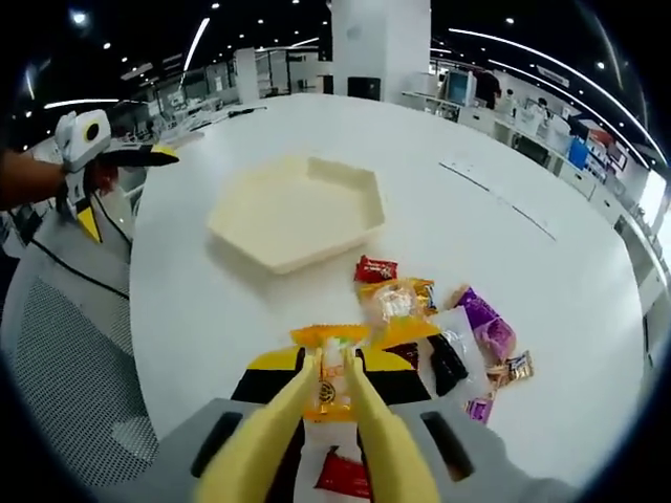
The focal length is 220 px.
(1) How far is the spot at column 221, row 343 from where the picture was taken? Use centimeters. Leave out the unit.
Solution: 16.0
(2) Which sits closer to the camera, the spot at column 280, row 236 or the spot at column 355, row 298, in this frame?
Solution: spot at column 355, row 298
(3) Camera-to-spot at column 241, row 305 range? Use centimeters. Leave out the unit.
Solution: 18.7
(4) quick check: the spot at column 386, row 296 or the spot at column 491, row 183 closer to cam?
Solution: spot at column 386, row 296
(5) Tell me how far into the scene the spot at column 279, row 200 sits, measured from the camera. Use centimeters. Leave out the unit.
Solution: 29.4
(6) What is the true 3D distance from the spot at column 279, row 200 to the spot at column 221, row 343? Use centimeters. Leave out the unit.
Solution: 20.1
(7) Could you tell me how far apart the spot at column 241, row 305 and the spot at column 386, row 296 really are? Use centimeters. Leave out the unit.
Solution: 12.7
